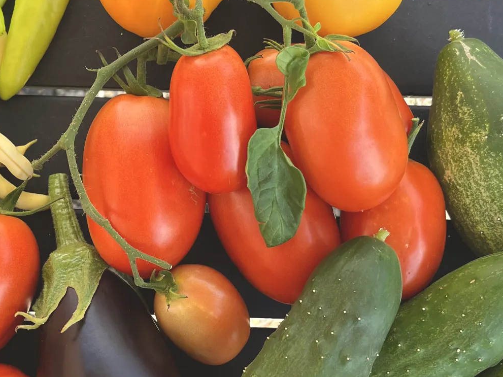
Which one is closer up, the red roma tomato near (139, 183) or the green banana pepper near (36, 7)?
red roma tomato
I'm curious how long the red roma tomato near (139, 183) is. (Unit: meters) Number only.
0.086
